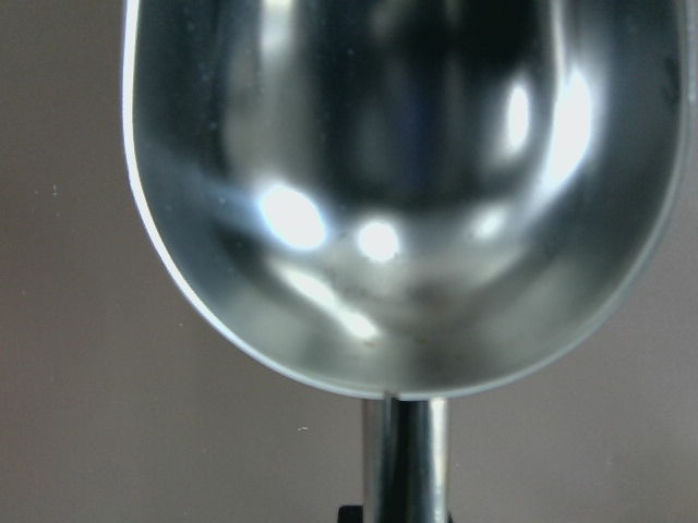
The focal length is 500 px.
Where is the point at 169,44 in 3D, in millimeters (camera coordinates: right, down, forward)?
(-41, -49, 114)

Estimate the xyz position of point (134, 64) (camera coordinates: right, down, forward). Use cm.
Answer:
(-4.7, -4.2, 10.9)

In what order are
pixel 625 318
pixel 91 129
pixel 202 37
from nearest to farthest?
pixel 202 37
pixel 91 129
pixel 625 318

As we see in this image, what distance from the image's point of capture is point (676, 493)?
32.3 cm

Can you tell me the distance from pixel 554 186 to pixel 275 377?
0.660 ft

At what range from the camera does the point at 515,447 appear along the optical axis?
30.7cm

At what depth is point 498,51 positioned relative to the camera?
12.7 cm

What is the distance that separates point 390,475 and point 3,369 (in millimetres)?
264

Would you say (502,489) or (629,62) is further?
(502,489)

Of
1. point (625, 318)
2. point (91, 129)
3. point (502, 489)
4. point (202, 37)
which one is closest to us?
point (202, 37)

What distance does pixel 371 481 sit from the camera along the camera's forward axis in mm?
104

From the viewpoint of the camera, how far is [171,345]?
27.8 centimetres

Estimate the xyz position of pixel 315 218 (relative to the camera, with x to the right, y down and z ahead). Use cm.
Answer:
(-0.9, -1.1, 13.0)

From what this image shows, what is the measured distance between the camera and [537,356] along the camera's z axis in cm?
11.3

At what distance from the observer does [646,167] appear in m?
0.122

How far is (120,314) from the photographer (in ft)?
0.890

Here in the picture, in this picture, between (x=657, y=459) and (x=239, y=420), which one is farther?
(x=657, y=459)

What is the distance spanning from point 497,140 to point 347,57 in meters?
0.044

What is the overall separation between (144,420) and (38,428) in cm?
6.0

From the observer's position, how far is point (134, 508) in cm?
30.3

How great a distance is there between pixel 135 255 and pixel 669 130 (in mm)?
239

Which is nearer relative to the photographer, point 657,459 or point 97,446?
point 97,446
